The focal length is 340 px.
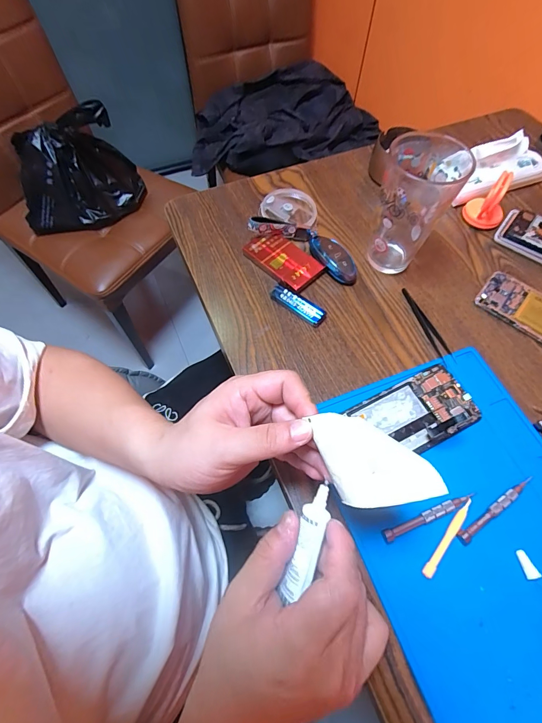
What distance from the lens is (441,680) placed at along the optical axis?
0.900ft

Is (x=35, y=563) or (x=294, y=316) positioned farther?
(x=294, y=316)

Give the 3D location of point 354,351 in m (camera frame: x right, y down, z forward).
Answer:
(0.100, -0.012, 0.413)

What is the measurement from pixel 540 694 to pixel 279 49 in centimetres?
155.8

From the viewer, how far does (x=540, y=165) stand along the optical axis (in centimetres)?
54.0

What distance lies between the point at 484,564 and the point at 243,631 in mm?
241

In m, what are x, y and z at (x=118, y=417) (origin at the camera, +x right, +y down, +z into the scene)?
(-0.134, 0.050, 0.303)

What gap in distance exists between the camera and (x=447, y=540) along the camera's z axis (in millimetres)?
314

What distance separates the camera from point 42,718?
0.232 meters

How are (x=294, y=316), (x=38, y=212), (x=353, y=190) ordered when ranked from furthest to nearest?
(x=38, y=212) > (x=353, y=190) > (x=294, y=316)

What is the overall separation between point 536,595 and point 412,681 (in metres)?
0.131

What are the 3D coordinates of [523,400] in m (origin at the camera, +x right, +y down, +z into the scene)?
(0.284, 0.044, 0.387)

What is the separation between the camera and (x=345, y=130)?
3.346 ft

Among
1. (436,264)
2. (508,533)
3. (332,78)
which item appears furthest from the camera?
(332,78)

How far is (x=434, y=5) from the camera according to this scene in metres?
1.011

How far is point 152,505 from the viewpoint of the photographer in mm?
387

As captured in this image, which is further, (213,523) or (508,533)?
(213,523)

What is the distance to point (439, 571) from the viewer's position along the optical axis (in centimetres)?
30.9

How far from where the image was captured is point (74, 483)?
0.352 m

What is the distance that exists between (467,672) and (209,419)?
0.292 meters

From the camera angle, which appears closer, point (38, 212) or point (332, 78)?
point (38, 212)

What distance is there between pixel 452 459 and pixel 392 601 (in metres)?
0.144

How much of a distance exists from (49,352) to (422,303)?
444 mm
